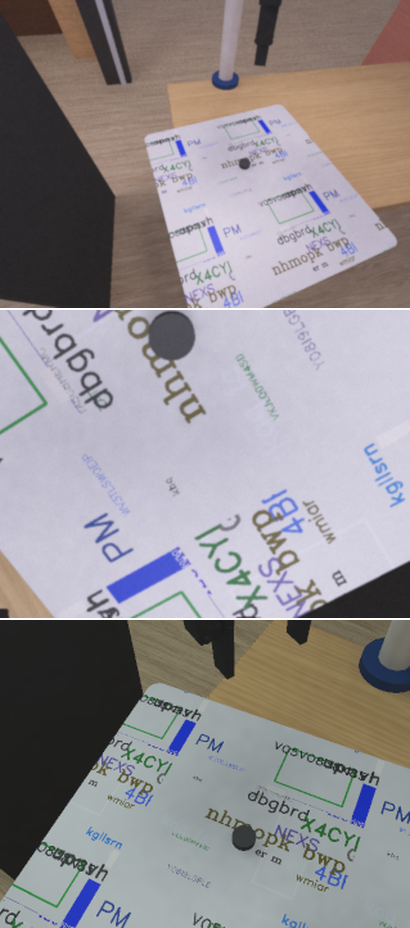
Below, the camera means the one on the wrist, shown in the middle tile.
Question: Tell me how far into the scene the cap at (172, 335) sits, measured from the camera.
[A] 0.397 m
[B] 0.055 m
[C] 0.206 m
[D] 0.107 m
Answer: A

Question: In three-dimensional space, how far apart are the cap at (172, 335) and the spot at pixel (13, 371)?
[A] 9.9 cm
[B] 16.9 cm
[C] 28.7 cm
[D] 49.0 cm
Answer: A

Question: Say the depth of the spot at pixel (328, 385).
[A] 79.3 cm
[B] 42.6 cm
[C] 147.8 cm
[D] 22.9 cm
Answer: B

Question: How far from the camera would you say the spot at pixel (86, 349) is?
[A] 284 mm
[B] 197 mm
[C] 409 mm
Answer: C

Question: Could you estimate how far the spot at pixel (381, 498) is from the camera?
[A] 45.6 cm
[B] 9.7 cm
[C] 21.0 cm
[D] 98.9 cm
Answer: A

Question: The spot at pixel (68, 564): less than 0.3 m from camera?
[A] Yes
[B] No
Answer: B

